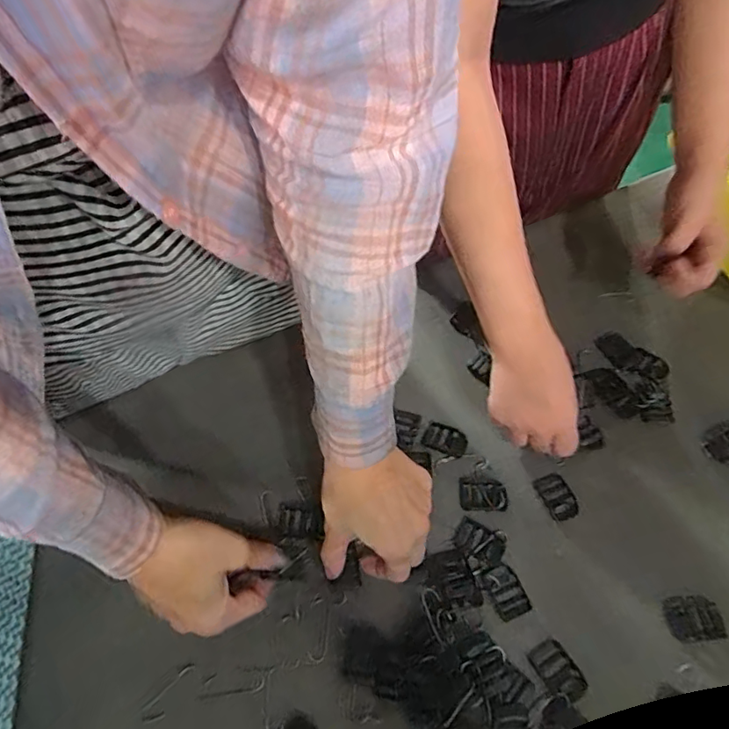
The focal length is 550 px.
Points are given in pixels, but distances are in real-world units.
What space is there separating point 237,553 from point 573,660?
0.832ft

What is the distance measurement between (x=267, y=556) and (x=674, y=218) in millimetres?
449

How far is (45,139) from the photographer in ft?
0.746

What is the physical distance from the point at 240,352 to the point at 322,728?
0.336 m

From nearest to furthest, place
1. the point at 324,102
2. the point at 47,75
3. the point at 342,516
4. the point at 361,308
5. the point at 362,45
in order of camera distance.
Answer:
the point at 47,75 → the point at 362,45 → the point at 324,102 → the point at 361,308 → the point at 342,516

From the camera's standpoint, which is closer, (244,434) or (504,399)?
(504,399)

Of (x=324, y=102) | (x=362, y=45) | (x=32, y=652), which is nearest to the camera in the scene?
(x=362, y=45)

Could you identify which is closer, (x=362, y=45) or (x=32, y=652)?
(x=362, y=45)

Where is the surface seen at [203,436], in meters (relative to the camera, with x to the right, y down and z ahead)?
(-0.151, 0.068, 0.515)

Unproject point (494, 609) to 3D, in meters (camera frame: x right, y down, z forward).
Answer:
(0.100, 0.188, 0.419)

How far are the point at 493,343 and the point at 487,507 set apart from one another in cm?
13.9

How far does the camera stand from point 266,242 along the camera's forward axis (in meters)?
0.347

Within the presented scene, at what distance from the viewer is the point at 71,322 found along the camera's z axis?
14.27 inches

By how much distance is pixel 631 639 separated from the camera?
15.85 inches

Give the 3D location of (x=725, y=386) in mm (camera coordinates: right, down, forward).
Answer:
(341, 20, 516)

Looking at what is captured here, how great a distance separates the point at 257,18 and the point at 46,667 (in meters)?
0.471

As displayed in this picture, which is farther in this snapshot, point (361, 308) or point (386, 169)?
point (361, 308)

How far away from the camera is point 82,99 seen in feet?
0.645

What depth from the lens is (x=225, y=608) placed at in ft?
1.190

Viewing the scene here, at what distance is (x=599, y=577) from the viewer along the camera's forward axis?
430 mm

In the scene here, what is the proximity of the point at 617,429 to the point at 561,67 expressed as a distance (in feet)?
1.027

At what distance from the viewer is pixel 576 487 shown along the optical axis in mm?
466

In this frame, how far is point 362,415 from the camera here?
34.0 cm
